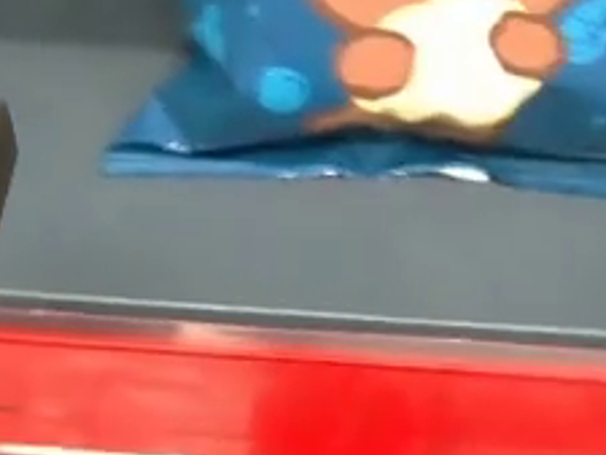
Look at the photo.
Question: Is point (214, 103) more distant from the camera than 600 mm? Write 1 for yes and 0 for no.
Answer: 0

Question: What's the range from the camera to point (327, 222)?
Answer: Its depth is about 28 cm.

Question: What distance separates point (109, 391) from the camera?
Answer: That's 26 cm.

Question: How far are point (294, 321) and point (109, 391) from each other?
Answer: About 6 cm apart.

